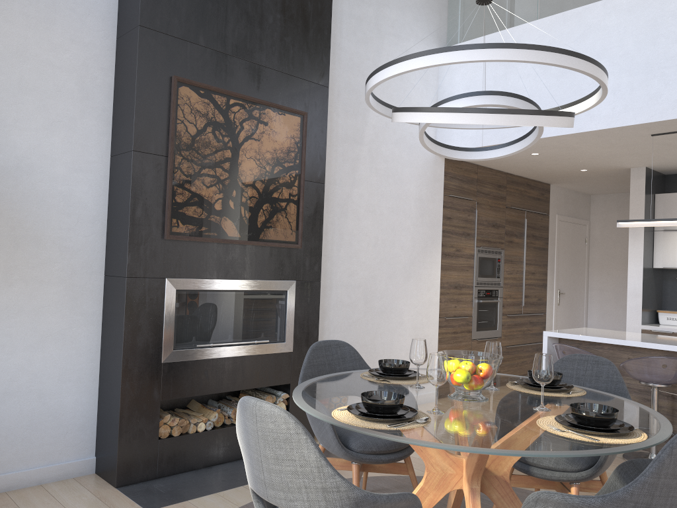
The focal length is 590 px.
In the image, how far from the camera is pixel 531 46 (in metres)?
2.04

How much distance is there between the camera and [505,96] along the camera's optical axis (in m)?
2.28

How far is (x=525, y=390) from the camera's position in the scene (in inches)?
107

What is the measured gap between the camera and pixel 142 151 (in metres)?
3.44

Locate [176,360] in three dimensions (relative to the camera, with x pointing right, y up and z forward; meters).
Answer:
(-0.99, -0.65, 3.59)

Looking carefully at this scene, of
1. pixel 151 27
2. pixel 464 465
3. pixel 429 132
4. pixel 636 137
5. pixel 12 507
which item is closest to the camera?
pixel 464 465

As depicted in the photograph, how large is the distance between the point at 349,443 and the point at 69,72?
265 centimetres

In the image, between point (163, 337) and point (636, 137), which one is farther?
point (636, 137)

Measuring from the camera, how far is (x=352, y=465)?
113 inches

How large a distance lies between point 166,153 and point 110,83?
0.59m

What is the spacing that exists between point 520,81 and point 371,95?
3068mm

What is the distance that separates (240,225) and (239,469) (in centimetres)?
157

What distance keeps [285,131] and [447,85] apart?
235 cm

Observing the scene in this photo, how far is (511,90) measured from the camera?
5.28m

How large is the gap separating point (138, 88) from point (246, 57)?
2.72 feet

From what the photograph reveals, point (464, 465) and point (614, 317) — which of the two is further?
point (614, 317)

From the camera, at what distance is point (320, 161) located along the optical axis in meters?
4.39

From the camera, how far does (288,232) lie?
13.7 feet

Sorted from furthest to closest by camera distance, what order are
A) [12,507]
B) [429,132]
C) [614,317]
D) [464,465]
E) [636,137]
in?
[614,317]
[429,132]
[636,137]
[12,507]
[464,465]

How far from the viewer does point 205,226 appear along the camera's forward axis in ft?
12.2

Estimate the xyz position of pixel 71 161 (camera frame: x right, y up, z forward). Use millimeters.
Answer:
(-1582, 550, 3469)

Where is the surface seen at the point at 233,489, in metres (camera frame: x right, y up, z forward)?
(-0.61, -1.37, 3.41)

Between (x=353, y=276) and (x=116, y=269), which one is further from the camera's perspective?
(x=353, y=276)
